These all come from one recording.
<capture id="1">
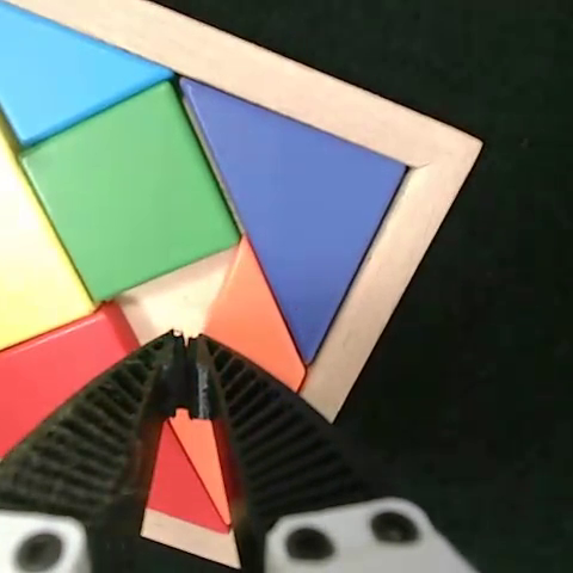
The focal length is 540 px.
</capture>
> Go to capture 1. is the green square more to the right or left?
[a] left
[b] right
[a] left
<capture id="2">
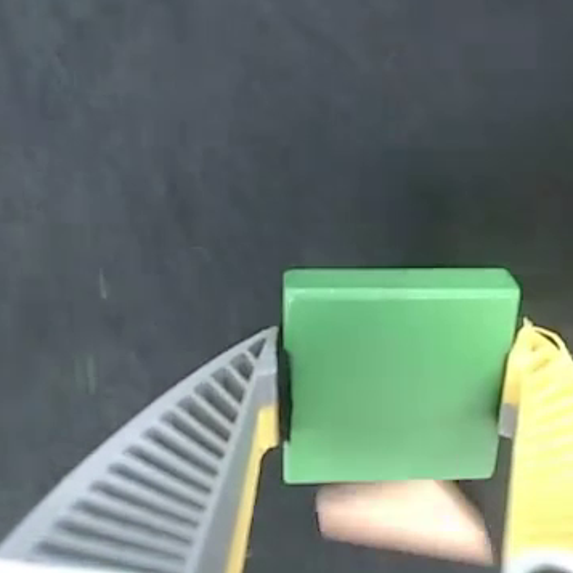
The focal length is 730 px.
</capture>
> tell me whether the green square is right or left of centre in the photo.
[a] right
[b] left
[a] right
